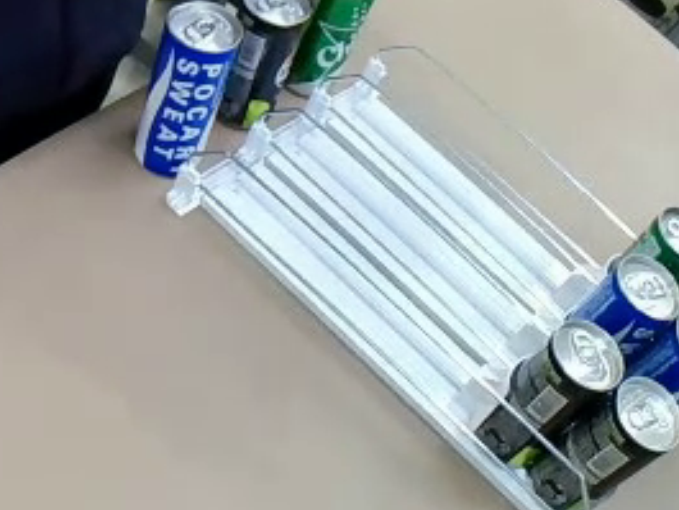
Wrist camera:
Does the spot at x=172, y=257 appear closer to the camera than the spot at x=372, y=78 in this picture?
yes
Please compare the spot at x=675, y=244 and the spot at x=8, y=90 and say which is nearer to the camera.
the spot at x=675, y=244
is the spot at x=452, y=457 nearer to camera compared to the spot at x=426, y=213
yes
How far is the spot at x=675, y=244 away from the spot at x=172, y=257?
0.357 m
